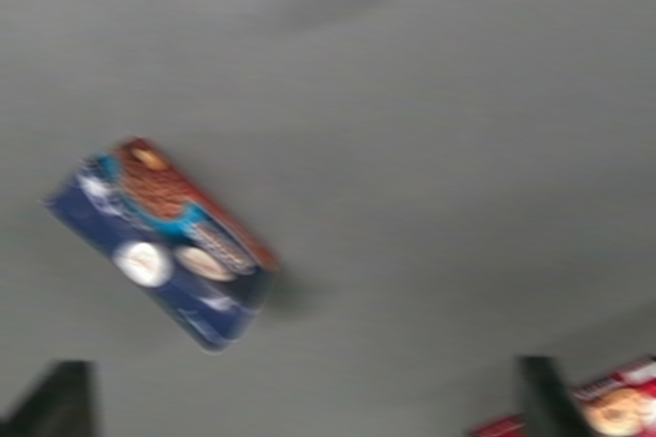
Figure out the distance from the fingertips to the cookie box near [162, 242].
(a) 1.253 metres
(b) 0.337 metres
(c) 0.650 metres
(b) 0.337 metres
